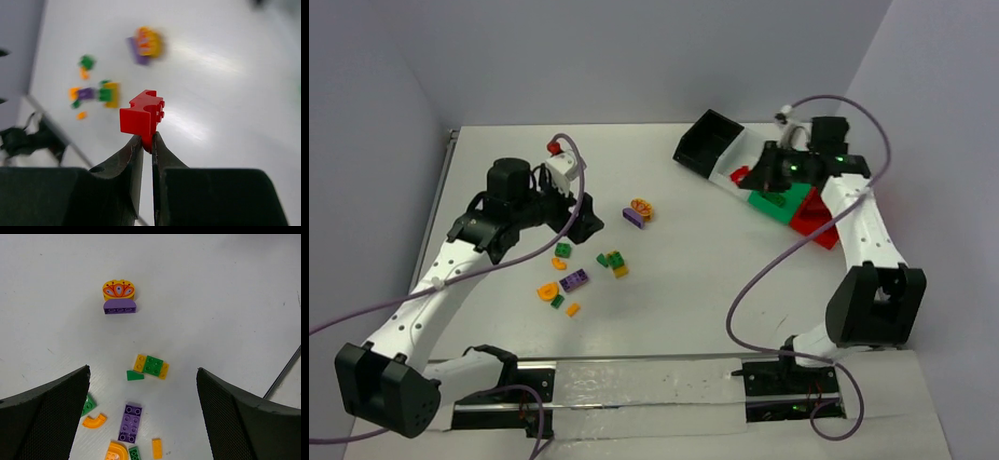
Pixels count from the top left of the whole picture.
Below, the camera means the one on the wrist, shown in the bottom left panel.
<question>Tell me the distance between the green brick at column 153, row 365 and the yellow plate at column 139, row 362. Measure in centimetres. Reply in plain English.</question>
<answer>The yellow plate at column 139, row 362 lies at a distance from the green brick at column 153, row 365 of about 3.2 cm.</answer>
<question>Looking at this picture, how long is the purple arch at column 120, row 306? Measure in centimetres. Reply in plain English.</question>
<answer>Tip to tip, the purple arch at column 120, row 306 measures about 6.4 cm.</answer>
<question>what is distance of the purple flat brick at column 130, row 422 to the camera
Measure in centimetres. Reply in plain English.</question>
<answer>The purple flat brick at column 130, row 422 lies at roughly 32.9 cm from the camera.</answer>
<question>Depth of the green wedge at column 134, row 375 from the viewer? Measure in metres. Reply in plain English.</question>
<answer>The green wedge at column 134, row 375 sits 0.350 m from the camera.</answer>
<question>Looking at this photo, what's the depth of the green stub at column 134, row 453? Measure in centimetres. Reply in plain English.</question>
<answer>The green stub at column 134, row 453 appears at a camera distance of 33.1 cm.</answer>
